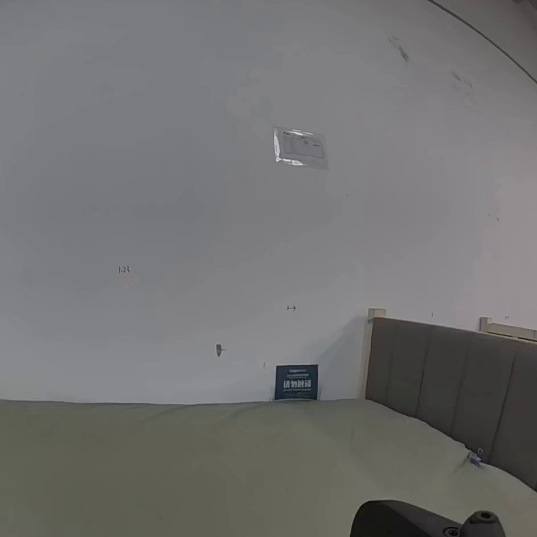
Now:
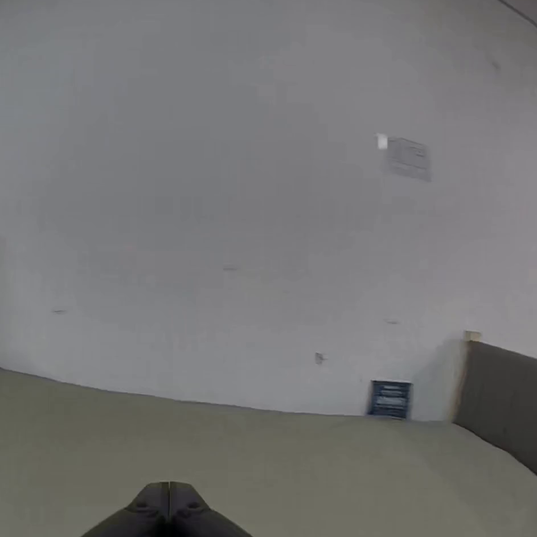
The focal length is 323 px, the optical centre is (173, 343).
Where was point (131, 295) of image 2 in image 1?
[31, 304]
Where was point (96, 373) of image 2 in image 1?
[6, 384]
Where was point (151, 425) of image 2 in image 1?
[53, 428]
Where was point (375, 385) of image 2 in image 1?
[280, 370]
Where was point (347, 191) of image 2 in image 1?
[237, 185]
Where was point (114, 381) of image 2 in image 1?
[23, 390]
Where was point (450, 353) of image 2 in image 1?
[355, 331]
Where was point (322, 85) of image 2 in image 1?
[214, 85]
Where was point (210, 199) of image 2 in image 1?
[101, 204]
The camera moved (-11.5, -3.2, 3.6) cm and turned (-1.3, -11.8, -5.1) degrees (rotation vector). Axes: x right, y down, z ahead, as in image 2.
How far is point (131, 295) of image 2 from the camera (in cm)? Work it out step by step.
Same point in image 1: (31, 304)
Lens distortion: too large to triangulate
Estimated depth: about 115.1 cm
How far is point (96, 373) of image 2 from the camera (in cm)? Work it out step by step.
Same point in image 1: (6, 384)
Lens distortion: too large to triangulate
Estimated depth: about 122.0 cm
